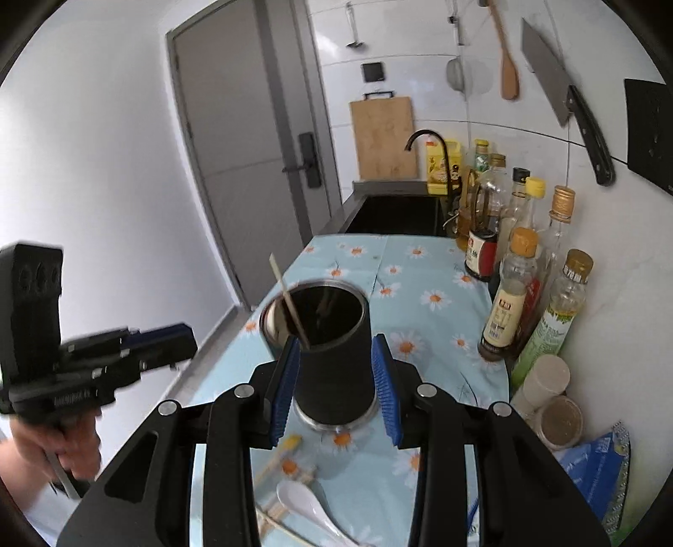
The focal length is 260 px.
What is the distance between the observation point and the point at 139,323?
1.148 metres

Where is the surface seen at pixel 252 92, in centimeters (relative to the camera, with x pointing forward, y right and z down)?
(99.5, -40.6, -92.8)

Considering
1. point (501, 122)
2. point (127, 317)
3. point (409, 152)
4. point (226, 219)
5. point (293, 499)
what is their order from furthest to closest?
1. point (226, 219)
2. point (127, 317)
3. point (409, 152)
4. point (501, 122)
5. point (293, 499)

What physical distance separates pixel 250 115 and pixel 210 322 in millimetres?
1391

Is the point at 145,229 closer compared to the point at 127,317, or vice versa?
the point at 127,317

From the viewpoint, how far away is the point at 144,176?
3.538 ft

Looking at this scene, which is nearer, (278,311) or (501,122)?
(278,311)

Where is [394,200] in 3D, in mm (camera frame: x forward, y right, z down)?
(1033, 257, -330)

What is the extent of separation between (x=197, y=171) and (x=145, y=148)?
0.384 metres

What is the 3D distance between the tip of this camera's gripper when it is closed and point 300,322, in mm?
155

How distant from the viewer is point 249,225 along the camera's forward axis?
1488 mm

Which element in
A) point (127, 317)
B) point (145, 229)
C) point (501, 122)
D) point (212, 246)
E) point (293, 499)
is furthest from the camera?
point (212, 246)

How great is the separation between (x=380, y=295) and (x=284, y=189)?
0.994 meters

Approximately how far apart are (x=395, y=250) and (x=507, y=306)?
0.387 metres

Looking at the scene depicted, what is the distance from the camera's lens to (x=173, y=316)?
139.5 centimetres

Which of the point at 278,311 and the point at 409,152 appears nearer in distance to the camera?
the point at 278,311

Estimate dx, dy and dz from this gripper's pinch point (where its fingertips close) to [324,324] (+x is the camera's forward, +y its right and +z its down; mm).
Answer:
(160, -11, 14)

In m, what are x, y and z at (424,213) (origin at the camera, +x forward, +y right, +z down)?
(1.024, 0.385, -0.277)

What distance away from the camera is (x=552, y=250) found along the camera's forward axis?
8.74 inches

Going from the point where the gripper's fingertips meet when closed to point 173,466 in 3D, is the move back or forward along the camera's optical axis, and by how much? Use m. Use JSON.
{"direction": "back", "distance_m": 0.082}

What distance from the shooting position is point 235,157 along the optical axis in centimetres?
124.0

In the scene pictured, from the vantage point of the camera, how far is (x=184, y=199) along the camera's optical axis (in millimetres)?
1396

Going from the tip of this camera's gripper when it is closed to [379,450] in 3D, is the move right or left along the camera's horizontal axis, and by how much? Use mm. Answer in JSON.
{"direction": "right", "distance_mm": 54}

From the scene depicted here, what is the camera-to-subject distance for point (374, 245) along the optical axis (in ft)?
2.216

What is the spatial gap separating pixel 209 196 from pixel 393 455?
5.378 ft

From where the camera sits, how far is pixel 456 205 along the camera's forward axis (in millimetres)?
805

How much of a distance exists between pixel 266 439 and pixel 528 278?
315 mm
